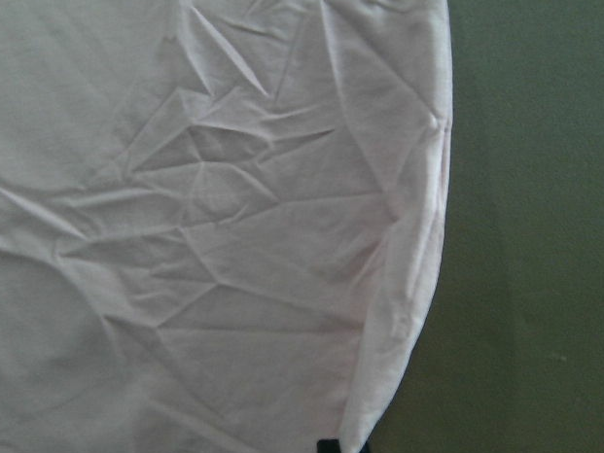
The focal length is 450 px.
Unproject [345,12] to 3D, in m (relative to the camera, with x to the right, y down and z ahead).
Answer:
(0.018, -0.088, 0.185)

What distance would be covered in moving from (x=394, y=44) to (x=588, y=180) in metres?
0.09

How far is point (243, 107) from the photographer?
0.19m

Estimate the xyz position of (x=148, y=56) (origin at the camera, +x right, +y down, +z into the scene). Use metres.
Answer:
(-0.067, -0.074, 0.196)

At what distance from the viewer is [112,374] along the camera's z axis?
189mm

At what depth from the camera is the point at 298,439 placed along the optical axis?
0.579 ft

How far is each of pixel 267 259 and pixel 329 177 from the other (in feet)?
0.14

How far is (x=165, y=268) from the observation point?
18.9 centimetres

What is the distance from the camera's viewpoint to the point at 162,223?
7.49 inches

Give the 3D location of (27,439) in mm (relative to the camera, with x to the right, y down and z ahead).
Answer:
(-117, 91, 193)

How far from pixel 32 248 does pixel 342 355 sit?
0.466ft

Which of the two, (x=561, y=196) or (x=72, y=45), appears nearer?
(x=561, y=196)

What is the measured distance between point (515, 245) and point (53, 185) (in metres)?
0.19

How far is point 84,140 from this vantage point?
0.20 meters

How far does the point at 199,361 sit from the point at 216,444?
0.03m

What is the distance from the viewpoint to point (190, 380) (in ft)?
0.60

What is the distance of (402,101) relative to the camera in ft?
0.59

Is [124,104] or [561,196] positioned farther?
[124,104]

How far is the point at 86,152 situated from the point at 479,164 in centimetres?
16.5

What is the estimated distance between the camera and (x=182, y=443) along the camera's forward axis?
0.18 metres

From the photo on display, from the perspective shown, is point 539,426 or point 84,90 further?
point 84,90
